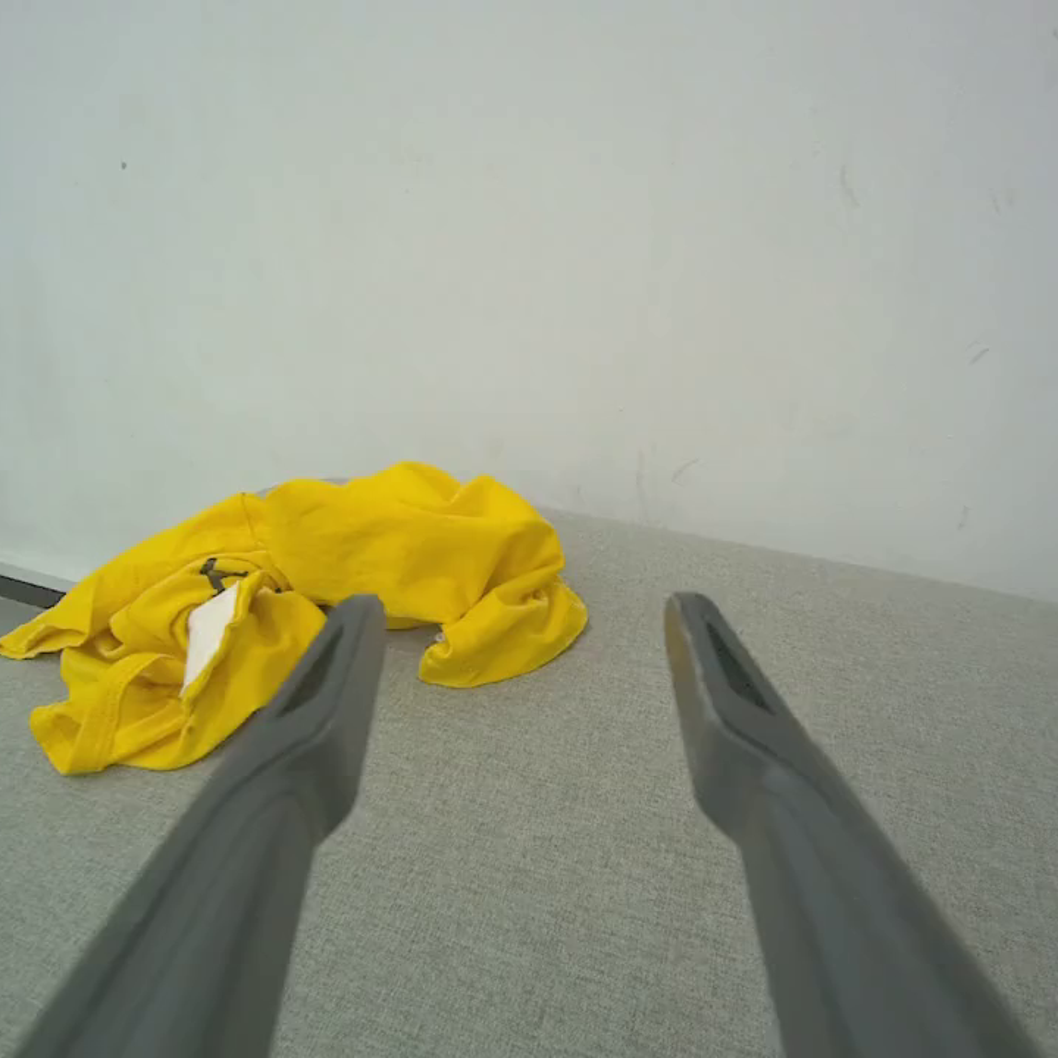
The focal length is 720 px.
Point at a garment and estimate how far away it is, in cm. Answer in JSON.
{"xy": [413, 538], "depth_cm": 32.4}
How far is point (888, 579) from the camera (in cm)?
44.8
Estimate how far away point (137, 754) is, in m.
0.287
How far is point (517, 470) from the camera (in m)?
0.665
